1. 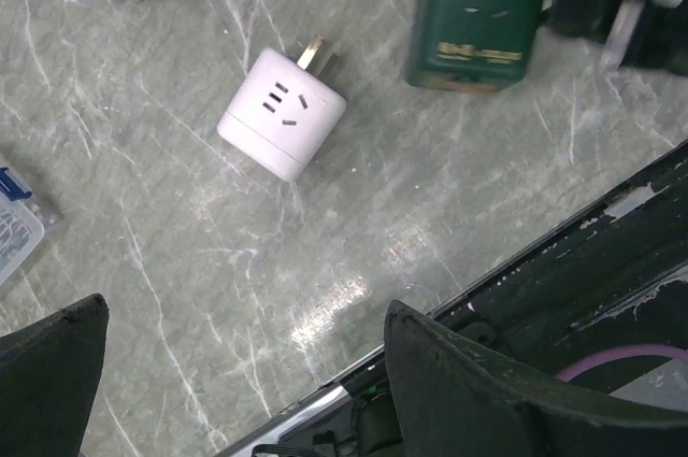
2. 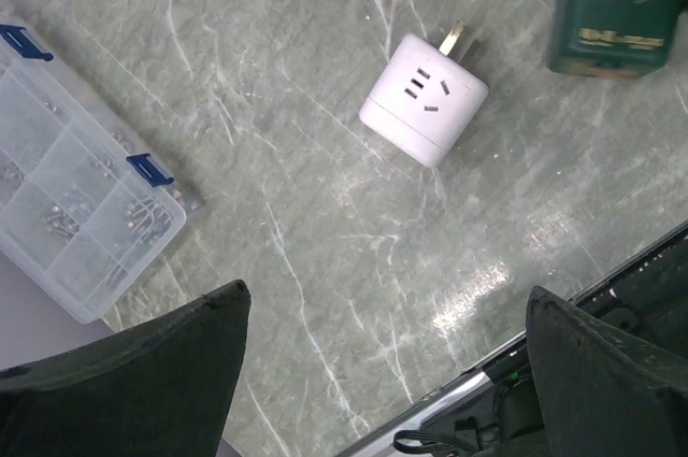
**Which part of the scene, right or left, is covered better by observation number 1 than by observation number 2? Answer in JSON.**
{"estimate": "right"}

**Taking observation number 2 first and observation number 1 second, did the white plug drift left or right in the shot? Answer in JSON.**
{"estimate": "left"}

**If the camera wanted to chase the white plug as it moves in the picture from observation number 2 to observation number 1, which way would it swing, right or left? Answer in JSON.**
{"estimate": "left"}

